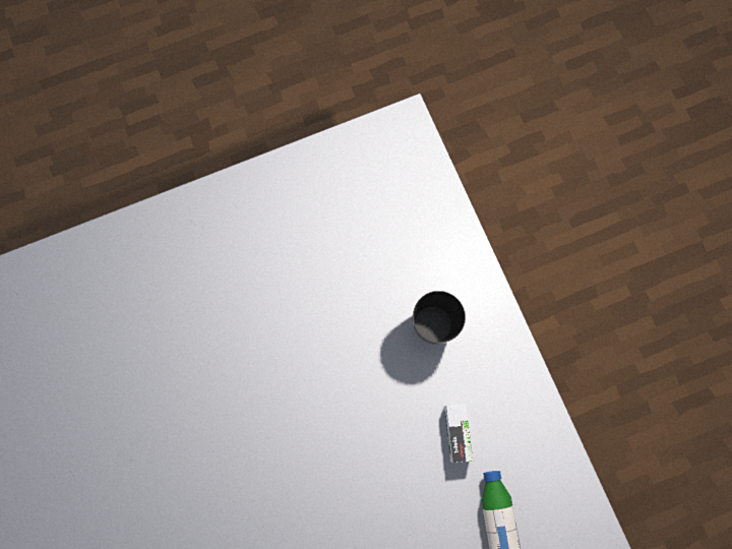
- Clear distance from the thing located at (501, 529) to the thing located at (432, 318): 23 centimeters
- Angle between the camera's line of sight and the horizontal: 78 deg
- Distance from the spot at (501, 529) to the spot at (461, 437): 16 centimeters
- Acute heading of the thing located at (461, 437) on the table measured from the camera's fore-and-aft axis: 5 deg
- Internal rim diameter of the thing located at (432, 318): 9 centimeters
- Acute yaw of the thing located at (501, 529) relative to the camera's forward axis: 8 deg
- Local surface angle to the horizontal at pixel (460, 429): 0 deg
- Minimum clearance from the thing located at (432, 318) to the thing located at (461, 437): 11 centimeters
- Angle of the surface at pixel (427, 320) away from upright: 90 deg
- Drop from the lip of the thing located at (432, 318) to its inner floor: 11 centimeters
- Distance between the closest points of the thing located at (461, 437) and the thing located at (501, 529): 3 centimeters
